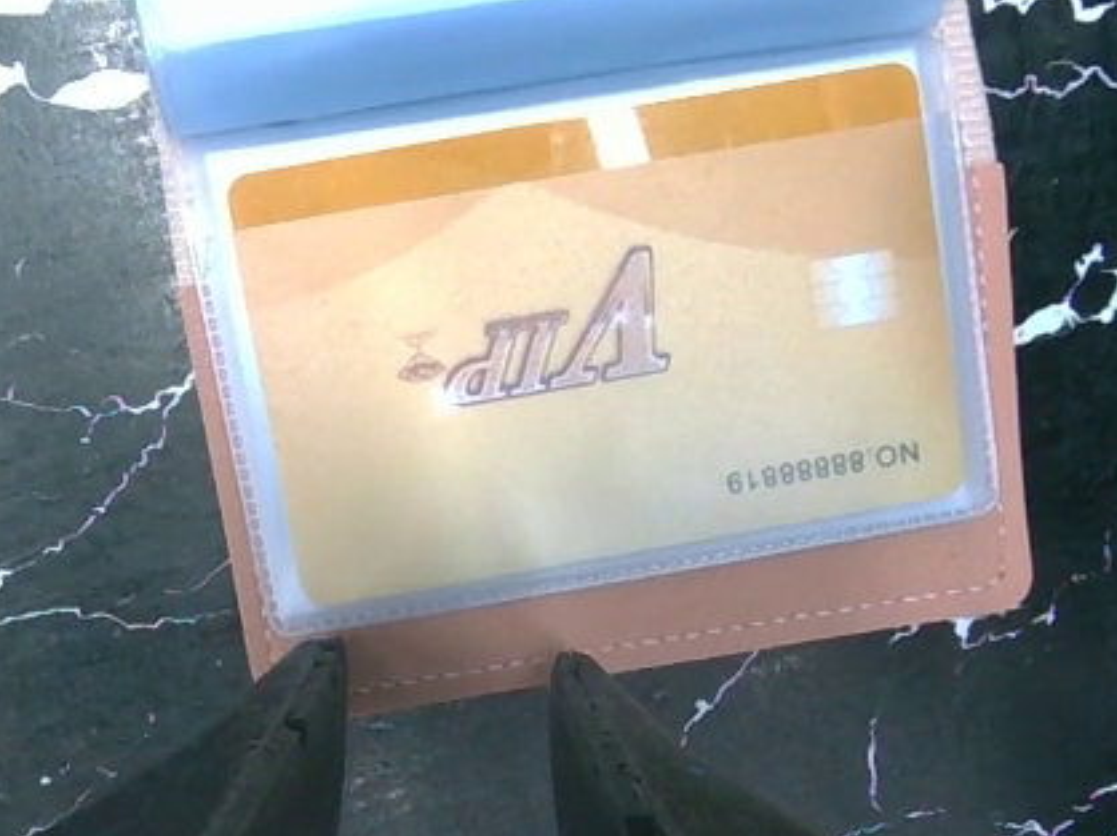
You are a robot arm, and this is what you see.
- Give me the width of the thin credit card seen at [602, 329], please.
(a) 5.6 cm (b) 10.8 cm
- (a)
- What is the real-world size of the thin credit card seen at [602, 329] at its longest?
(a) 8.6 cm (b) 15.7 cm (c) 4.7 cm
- (a)
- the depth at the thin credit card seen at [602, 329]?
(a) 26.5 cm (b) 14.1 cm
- (b)
